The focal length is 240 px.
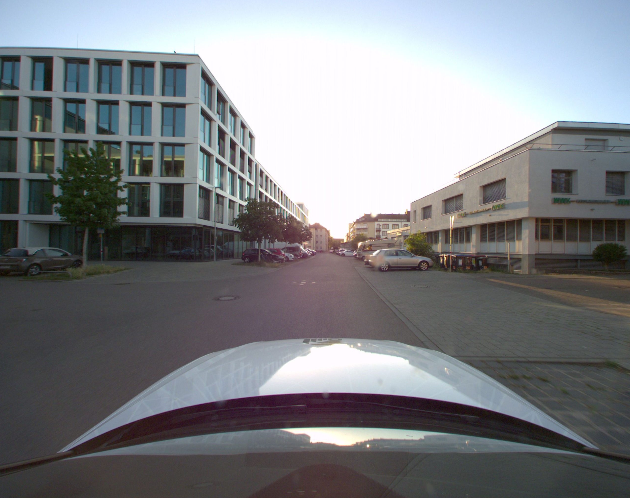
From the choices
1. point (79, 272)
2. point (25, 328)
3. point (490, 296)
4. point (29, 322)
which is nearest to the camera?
point (25, 328)

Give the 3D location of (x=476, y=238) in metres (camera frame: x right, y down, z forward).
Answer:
(15.43, -0.95, 22.71)

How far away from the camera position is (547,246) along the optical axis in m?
17.7

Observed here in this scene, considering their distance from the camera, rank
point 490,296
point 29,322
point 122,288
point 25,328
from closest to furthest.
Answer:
point 25,328 < point 29,322 < point 490,296 < point 122,288

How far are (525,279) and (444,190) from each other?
61.6ft

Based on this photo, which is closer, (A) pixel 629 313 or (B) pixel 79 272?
(A) pixel 629 313

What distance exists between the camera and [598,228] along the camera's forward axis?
57.8 feet

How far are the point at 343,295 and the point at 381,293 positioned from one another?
1.28 m

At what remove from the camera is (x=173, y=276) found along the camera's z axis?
1327cm

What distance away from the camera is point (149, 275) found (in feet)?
44.5

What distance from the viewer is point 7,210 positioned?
67.4ft

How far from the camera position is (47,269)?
13.6 meters

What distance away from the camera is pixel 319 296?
297 inches

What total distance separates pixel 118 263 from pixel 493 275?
82.9 ft

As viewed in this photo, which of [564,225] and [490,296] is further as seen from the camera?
[564,225]

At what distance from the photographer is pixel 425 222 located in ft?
104

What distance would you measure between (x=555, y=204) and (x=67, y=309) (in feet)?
85.7

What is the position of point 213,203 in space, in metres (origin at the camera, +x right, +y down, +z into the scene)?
(-9.83, -4.40, 23.44)

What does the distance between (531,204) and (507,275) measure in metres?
8.05

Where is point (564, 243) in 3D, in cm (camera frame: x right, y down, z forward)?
(1877, -41, 1771)

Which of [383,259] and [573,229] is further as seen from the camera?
[573,229]

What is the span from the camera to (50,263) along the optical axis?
45.2 feet

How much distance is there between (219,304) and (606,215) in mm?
25889
